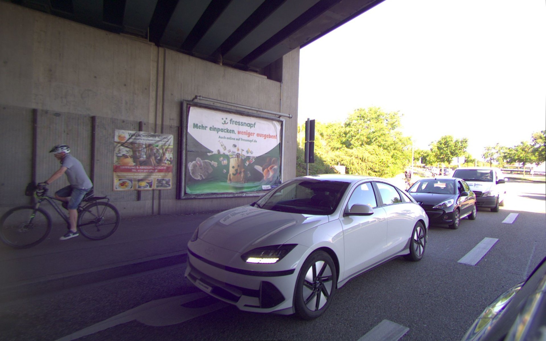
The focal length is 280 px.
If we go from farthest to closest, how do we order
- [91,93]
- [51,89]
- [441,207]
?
[441,207]
[91,93]
[51,89]

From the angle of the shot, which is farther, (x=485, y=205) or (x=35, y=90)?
(x=485, y=205)

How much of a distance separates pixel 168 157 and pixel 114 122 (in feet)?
5.19

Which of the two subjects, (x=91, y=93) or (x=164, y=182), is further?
(x=164, y=182)

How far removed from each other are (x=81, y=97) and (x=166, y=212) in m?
3.41

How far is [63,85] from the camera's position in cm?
637

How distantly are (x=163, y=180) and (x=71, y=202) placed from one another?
113 inches

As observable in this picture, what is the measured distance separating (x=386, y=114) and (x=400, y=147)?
24.9ft

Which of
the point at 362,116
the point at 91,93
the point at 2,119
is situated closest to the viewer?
the point at 2,119

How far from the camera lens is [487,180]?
11.9m

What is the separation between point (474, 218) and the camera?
31.1 ft

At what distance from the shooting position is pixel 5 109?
227 inches

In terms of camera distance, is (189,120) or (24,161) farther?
(189,120)

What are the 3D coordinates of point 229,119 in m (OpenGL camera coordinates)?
(-1.26, 1.47, -9.01)

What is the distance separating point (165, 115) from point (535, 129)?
58744 millimetres

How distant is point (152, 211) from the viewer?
7688 millimetres

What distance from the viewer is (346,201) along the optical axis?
4.42 meters

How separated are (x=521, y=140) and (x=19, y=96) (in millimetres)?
74596

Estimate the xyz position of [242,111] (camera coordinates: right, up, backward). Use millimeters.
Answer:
(-878, 1764, -9280)

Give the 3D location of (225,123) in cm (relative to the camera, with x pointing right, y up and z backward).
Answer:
(-140, 133, -892)

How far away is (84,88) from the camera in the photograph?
663cm

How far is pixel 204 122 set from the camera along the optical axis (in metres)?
8.47

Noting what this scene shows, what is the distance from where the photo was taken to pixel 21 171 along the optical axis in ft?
19.4
